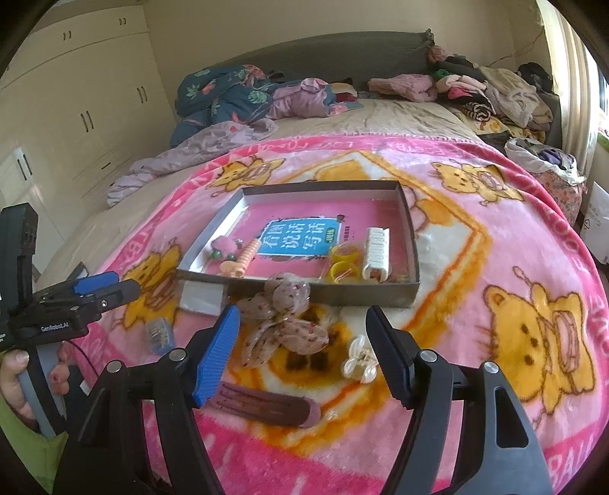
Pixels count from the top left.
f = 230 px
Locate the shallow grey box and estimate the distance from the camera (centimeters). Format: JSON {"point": [413, 263], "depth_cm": 24.2}
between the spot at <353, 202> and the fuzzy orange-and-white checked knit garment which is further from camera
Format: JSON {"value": null}
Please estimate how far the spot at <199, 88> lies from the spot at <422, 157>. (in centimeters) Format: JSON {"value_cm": 135.1}
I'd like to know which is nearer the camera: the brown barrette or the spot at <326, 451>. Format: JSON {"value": "spot at <326, 451>"}
